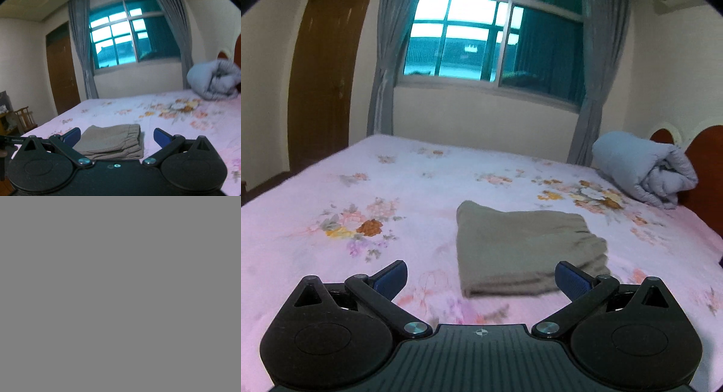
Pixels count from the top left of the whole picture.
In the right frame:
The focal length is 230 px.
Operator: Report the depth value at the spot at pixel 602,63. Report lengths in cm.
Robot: 138.5 centimeters
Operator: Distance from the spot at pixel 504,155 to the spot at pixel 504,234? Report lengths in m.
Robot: 0.892 meters
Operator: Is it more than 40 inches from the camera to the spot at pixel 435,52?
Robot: Yes
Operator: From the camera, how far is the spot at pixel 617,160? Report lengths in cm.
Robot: 101.4 centimeters
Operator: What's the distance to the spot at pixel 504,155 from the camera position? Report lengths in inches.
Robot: 48.6 inches
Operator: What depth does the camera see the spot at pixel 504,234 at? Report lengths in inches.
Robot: 16.4 inches
